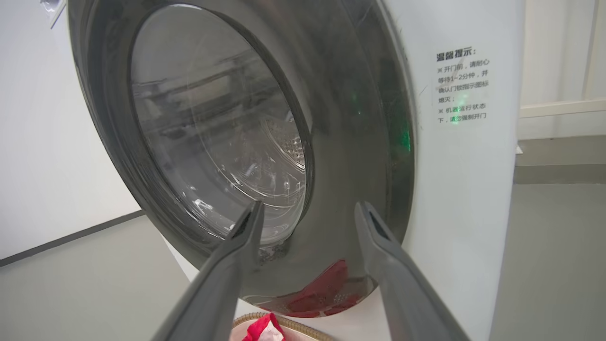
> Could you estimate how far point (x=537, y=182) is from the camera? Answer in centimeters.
Roughly 81.2 cm.
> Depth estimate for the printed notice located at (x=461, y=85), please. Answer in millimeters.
Roughly 153 mm.
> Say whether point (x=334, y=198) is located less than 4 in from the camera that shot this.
No.
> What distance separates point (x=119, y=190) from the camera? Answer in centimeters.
Roughly 173.5 cm.
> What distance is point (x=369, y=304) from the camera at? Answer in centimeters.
Roughly 30.2 cm.
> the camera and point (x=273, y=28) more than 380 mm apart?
No.
